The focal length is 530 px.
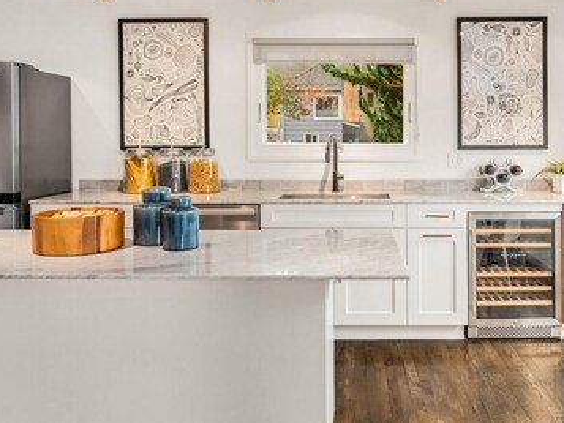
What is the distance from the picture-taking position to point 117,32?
4.04 m

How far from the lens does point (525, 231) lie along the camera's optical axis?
3.26 metres

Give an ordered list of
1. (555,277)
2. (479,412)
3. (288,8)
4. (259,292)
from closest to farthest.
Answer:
1. (259,292)
2. (479,412)
3. (555,277)
4. (288,8)

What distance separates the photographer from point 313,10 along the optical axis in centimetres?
384

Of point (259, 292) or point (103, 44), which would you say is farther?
point (103, 44)

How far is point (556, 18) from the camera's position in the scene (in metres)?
3.60

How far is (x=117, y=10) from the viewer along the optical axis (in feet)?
13.2

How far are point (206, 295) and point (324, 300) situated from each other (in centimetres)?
35

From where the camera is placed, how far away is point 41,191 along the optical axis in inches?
148

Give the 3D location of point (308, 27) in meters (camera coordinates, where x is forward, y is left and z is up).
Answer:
(3.86, -0.20, 1.37)

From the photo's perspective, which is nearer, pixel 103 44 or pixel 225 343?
pixel 225 343

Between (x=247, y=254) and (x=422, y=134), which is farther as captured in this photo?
(x=422, y=134)

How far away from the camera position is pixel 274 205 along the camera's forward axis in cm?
344

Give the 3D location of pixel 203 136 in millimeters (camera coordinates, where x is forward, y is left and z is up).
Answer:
(4033, 574, 568)

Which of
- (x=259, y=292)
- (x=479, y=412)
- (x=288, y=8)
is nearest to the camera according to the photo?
(x=259, y=292)

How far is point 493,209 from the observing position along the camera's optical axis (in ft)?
10.7

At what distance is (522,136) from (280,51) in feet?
6.26

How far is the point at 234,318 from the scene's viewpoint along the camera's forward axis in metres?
1.64

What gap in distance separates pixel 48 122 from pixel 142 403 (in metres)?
2.67

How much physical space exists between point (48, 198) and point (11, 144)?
0.46m

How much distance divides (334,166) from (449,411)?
6.23 ft

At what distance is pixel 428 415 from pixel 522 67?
8.41 feet

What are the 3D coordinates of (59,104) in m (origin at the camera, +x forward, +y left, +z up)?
(3.94, 1.56, 0.77)
